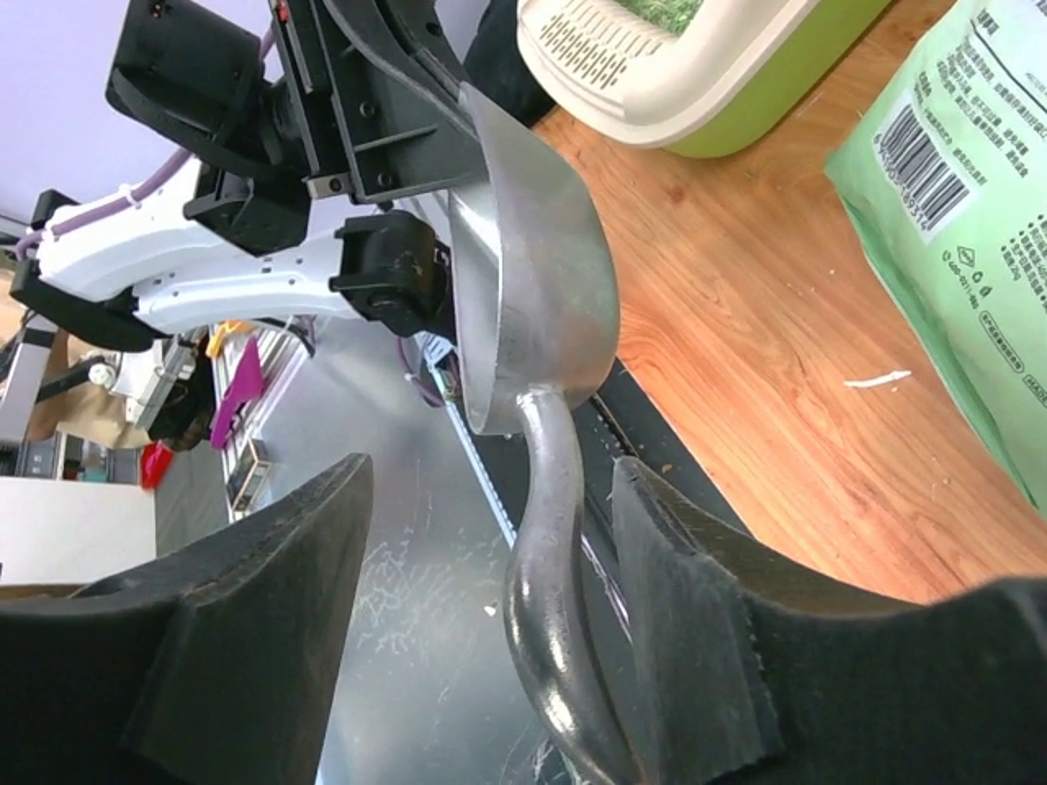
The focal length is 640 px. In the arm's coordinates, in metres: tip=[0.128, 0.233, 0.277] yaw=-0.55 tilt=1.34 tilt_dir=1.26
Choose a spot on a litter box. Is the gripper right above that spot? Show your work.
Litter box: at (638, 84)
Going straight down, the gripper lands at: (865, 561)
Gap right in the picture ≈ -0.051 m
Gap up in the picture ≈ 0.289 m
Picture right, in the arm's axes = (cos(yaw), sin(yaw)) = (cos(-0.55), sin(-0.55)) = (0.853, -0.523)
Picture up, in the arm's axes = (-sin(yaw), cos(yaw)) = (0.523, 0.853)
Move = gap right × picture right + gap up × picture up = -0.051 × (0.853, -0.523) + 0.289 × (0.523, 0.853) = (0.108, 0.273) m
New position = tip + move = (0.128, 0.233) + (0.108, 0.273) = (0.236, 0.506) m
Distance to move = √(0.108² + 0.273²) = 0.294 m
Lined up (within 0.02 m)? 0.294 ≥ 0.02, so no
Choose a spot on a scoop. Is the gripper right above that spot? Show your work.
Scoop: at (540, 264)
Going straight down, the gripper lands at: (865, 561)
Gap right in the picture ≈ 0.013 m (measured parallel to the ground, though from here the point appears left of the landing spot)
Gap up in the picture ≈ 0.053 m
Picture right, in the arm's axes = (cos(yaw), sin(yaw)) = (cos(-0.55), sin(-0.55)) = (0.853, -0.523)
Picture up, in the arm's axes = (-sin(yaw), cos(yaw)) = (0.523, 0.853)
Move = gap right × picture right + gap up × picture up = 0.013 × (0.853, -0.523) + 0.053 × (0.523, 0.853) = (0.039, 0.038) m
New position = tip + move = (0.128, 0.233) + (0.039, 0.038) = (0.167, 0.271) m
Distance to move = √(0.039² + 0.038²) = 0.054 m
Lined up (within 0.02 m)? 0.054 ≥ 0.02, so no
